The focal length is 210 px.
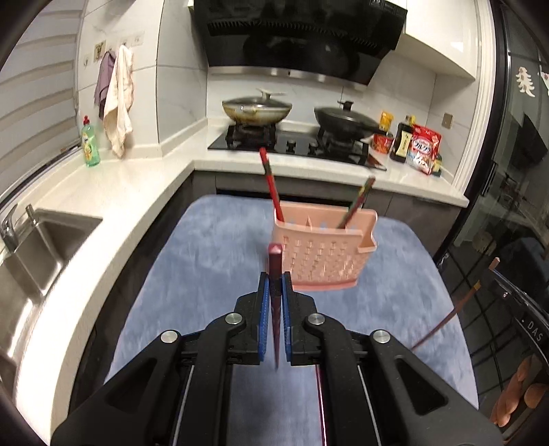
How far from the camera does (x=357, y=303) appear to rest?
367 mm

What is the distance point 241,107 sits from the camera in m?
0.752

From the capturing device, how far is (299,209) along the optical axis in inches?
13.95

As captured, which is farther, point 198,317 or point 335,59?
point 335,59

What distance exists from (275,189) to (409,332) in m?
0.374

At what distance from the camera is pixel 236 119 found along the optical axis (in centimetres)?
82.8

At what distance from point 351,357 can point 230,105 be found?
36.50 inches

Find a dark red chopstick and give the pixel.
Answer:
[276,274]

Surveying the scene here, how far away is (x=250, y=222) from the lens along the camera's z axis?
52.6cm

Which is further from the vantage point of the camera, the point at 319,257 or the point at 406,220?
the point at 406,220

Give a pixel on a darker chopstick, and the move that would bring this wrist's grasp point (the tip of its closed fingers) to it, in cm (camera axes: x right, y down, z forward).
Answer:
[357,202], offset (14.0, -6.8, 20.9)

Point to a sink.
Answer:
[41,246]

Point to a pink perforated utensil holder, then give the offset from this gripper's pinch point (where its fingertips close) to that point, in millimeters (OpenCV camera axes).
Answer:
(324, 255), offset (79, 18, 202)

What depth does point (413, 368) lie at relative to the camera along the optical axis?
1.62 inches

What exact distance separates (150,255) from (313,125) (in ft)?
3.584

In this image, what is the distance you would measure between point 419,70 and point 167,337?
1.623m

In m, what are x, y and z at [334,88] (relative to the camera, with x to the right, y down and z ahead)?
(0.344, -0.781, 1.015)

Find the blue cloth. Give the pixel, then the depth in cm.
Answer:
[205, 261], 40.9 cm

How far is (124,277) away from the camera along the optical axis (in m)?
0.357

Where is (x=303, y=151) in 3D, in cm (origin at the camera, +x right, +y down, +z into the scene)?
(11.9, -30.1, 84.9)

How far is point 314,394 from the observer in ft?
0.745

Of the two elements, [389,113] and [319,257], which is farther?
[389,113]
